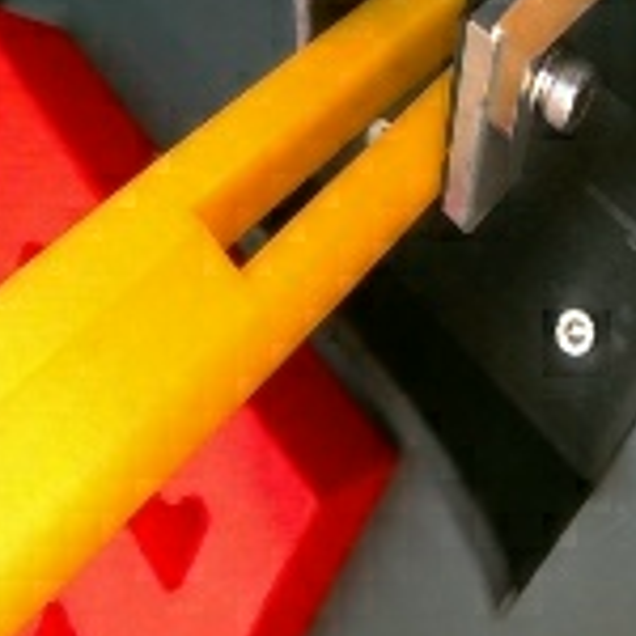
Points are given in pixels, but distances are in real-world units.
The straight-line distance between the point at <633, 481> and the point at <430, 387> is 0.065 m.
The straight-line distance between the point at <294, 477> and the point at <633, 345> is 0.097 m.
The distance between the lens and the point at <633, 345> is 0.176 m.
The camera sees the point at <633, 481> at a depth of 0.184 m.
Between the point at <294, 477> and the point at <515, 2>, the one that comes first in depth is the point at <515, 2>.
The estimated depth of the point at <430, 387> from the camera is 0.169 m.
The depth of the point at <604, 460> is 0.182 m.
